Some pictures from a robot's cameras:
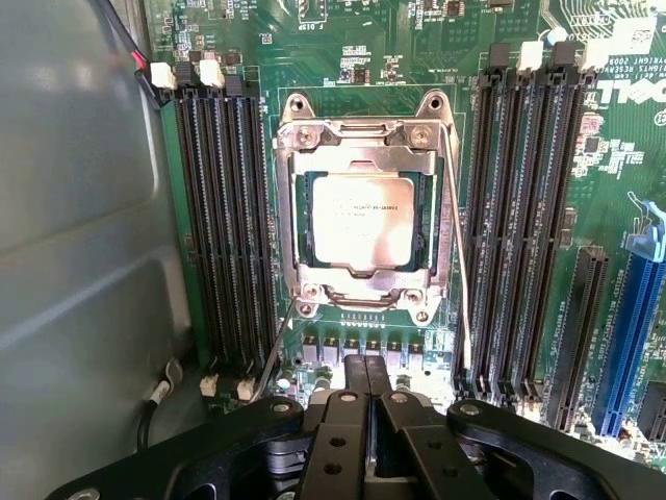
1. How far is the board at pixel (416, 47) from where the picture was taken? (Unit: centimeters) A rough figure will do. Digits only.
16
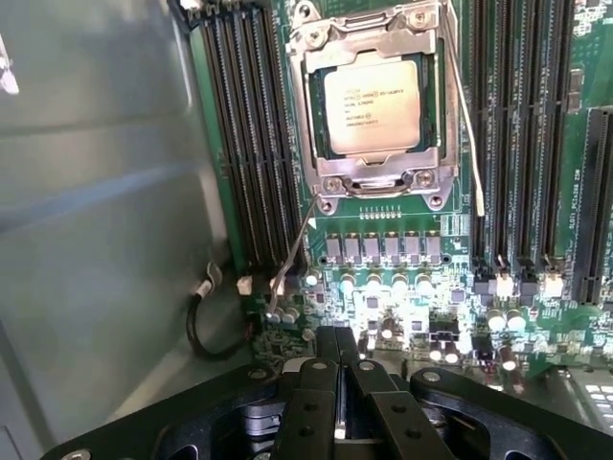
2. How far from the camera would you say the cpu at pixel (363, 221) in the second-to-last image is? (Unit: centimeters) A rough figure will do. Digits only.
18
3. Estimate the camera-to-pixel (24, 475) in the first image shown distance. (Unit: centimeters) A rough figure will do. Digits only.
13
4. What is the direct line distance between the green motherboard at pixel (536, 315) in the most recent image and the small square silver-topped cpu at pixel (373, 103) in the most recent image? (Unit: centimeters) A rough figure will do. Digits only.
14
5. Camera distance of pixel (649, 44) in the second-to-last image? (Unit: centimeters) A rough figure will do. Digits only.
14
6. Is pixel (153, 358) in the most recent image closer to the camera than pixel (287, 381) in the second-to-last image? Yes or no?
yes
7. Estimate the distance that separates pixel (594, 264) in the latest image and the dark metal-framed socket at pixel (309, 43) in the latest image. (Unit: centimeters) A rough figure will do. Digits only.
17
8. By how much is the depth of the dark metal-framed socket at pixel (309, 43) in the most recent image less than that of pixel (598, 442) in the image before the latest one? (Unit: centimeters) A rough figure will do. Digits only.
3
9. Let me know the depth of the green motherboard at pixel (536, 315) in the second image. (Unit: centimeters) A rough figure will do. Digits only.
20
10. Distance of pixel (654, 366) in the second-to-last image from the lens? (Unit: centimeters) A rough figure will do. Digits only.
19
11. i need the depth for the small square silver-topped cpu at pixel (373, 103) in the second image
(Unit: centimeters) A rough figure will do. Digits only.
18
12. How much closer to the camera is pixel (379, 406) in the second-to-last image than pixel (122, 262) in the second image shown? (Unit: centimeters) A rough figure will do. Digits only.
4
